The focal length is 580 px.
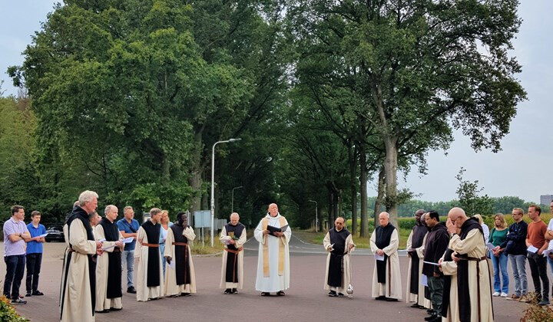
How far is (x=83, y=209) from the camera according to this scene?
9961 mm

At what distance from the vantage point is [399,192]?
38.2m

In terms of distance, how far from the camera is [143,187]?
33.2 m

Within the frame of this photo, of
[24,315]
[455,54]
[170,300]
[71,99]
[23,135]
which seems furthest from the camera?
[23,135]

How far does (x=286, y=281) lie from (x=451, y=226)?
574 centimetres

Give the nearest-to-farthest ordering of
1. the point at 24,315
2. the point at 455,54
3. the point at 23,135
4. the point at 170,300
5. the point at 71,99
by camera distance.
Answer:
the point at 24,315 → the point at 170,300 → the point at 71,99 → the point at 455,54 → the point at 23,135

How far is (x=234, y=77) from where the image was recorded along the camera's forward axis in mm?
35656

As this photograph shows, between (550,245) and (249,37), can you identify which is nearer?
(550,245)

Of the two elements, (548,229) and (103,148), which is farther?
(103,148)

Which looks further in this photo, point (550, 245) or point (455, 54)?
point (455, 54)

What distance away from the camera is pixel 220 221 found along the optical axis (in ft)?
144

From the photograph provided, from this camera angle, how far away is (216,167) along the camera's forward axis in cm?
5109

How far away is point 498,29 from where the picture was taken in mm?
37219

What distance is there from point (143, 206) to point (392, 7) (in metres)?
21.0

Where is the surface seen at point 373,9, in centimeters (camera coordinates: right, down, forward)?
(662, -1034, 3966)

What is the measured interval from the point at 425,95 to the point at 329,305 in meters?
26.6

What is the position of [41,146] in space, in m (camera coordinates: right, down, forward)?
(-13.79, -0.88, 34.19)

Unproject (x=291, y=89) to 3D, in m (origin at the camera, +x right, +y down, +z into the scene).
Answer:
(1.20, -5.74, 46.53)

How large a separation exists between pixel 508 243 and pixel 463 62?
2627 cm

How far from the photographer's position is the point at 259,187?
67938 mm

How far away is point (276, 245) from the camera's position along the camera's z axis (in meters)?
15.4

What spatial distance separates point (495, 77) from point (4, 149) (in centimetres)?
4487

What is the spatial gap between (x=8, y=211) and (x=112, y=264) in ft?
153
